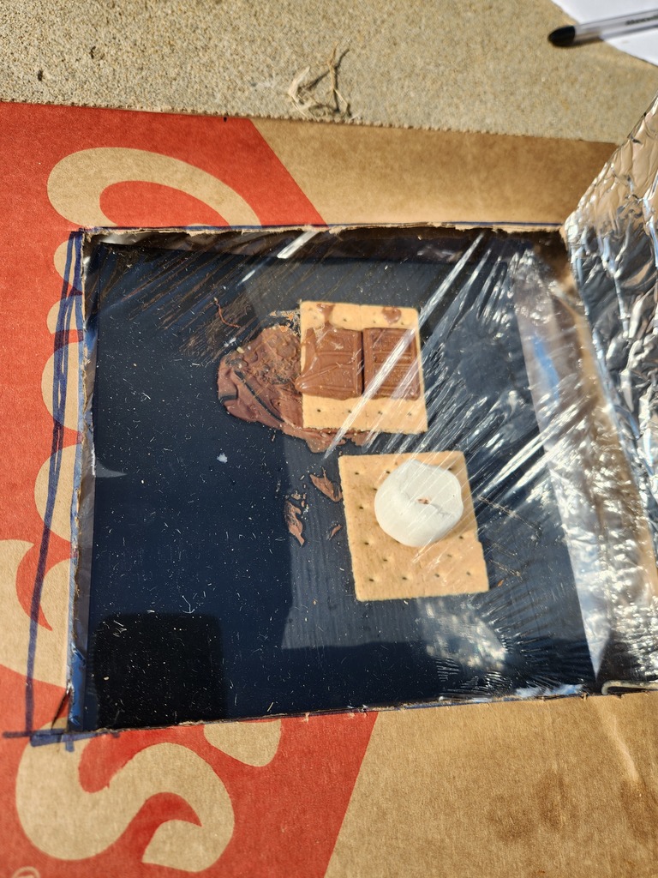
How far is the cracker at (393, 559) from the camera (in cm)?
26.6
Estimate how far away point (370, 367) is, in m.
0.282
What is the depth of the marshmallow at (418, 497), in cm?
25.2
